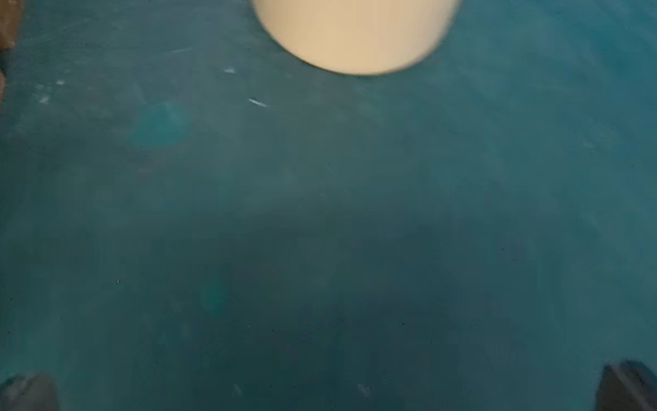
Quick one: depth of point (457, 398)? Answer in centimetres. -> About 16.5 centimetres.
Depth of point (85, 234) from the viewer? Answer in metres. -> About 0.165 metres.
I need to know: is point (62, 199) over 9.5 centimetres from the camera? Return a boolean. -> True
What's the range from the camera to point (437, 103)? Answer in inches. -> About 7.9 inches.
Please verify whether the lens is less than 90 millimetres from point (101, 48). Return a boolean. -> False
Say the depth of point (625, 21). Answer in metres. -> About 0.231 metres.
